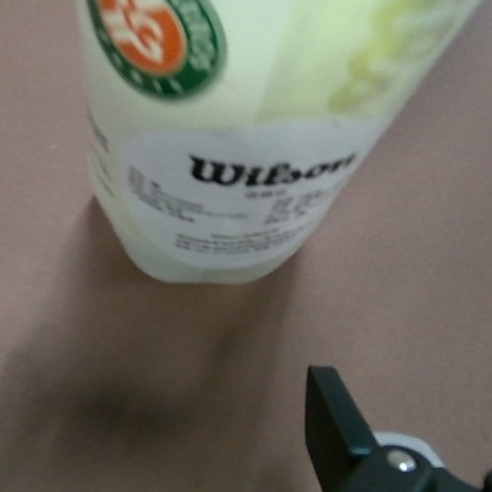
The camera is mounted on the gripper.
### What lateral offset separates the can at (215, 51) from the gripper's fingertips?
Right 1.6 centimeters

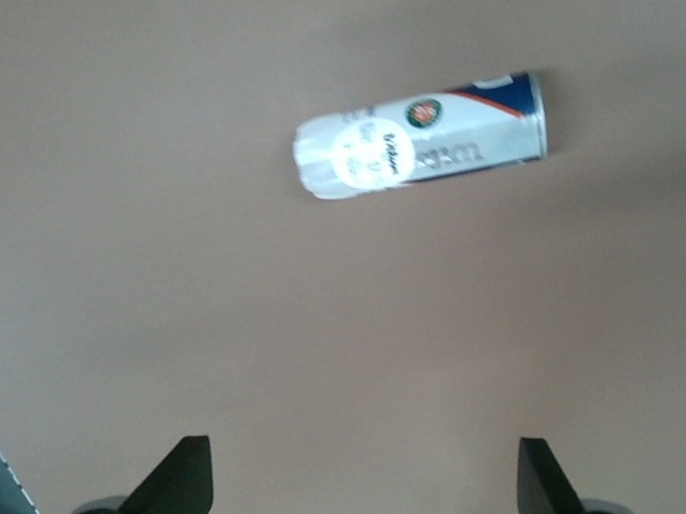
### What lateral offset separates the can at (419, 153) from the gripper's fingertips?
Right 2.8 centimeters

